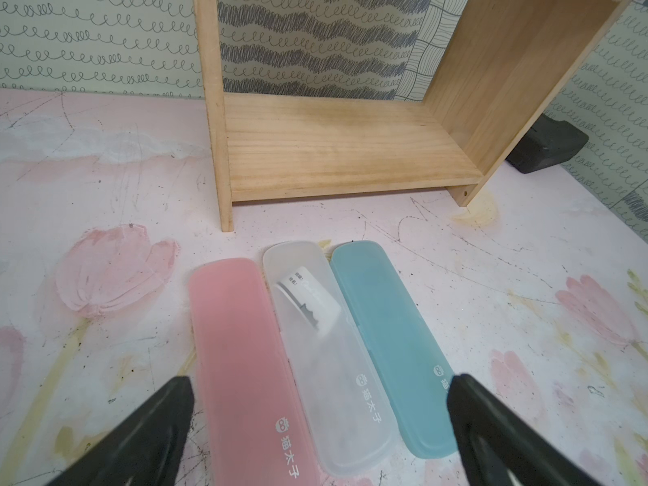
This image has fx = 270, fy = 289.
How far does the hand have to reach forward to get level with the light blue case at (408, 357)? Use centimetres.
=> 13.1 centimetres
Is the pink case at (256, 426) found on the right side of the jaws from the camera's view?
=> nope
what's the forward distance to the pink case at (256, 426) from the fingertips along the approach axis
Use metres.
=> 0.070 metres
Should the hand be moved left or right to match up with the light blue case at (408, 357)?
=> right
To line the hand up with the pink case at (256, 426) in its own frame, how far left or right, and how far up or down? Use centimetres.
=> left: 5.1 centimetres, down: 14.1 centimetres
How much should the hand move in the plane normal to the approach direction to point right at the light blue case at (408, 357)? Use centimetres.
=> right: 8.8 centimetres, down: 13.8 centimetres
